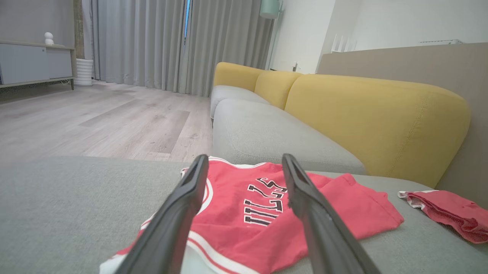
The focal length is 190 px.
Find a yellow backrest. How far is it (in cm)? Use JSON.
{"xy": [397, 121], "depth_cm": 67.7}
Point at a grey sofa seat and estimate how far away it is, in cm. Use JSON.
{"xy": [260, 133], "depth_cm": 74.2}
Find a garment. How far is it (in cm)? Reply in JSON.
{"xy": [246, 236], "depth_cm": 21.0}
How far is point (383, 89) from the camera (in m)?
0.773
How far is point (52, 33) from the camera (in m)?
2.103
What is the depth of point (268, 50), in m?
3.405
